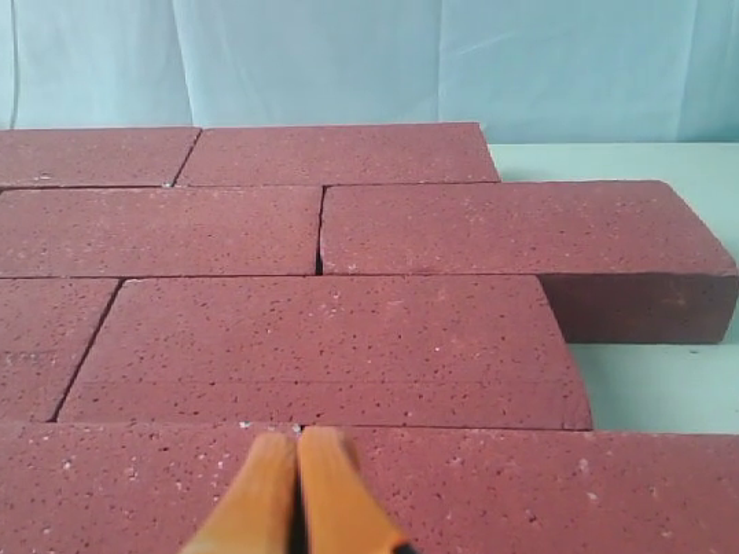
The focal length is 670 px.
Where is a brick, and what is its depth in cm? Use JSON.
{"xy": [632, 271], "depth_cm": 37.9}
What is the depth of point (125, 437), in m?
0.291
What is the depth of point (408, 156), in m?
0.522
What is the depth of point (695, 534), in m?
0.243
